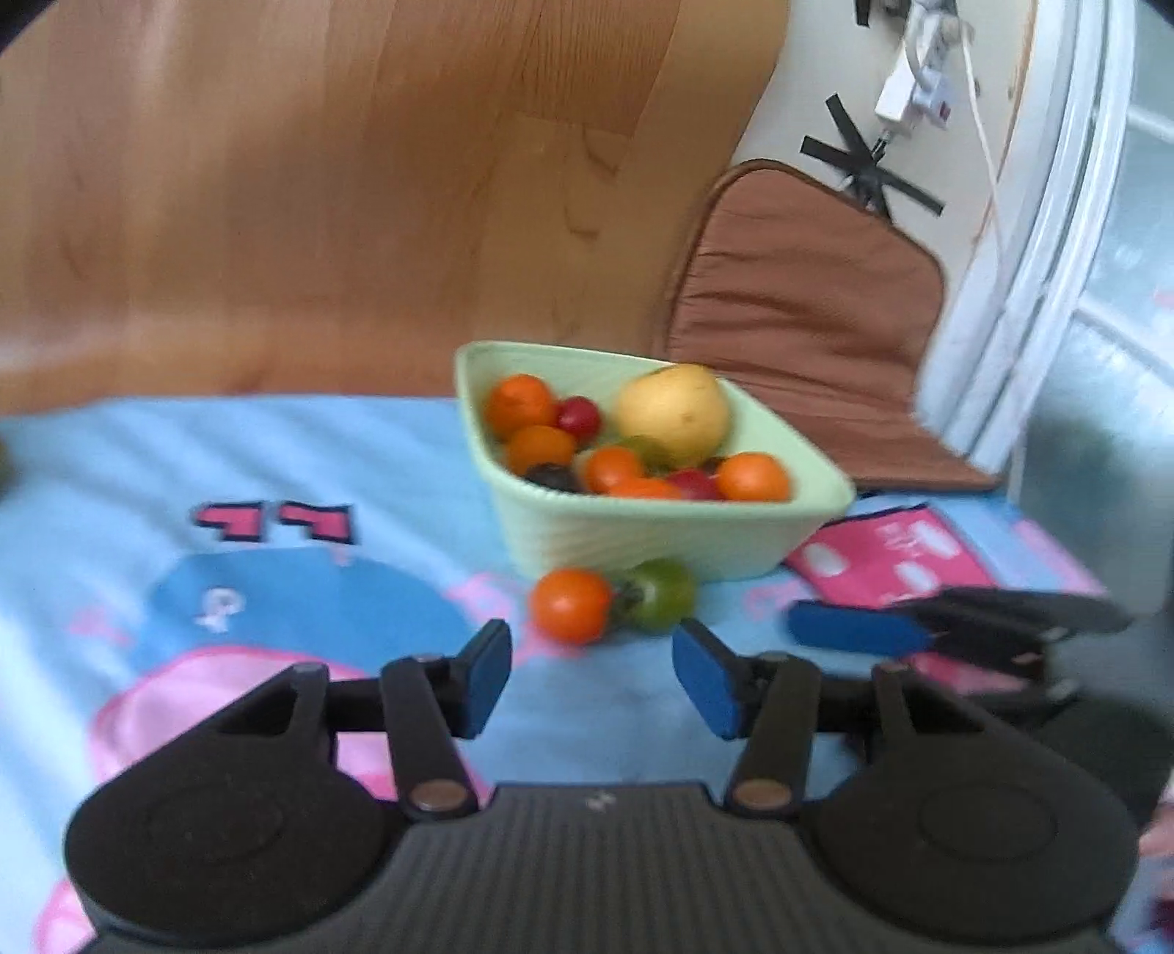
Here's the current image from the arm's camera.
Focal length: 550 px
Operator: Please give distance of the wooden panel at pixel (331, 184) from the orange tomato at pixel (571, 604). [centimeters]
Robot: 30.0 centimeters
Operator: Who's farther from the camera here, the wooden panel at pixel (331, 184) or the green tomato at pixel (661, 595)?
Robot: The wooden panel
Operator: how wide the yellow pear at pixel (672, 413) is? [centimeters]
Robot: 6.2 centimeters
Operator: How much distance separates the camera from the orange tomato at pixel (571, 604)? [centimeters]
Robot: 18.3 centimeters
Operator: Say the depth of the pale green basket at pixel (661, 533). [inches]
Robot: 7.8 inches
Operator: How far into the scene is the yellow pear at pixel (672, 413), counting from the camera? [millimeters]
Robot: 287 millimeters
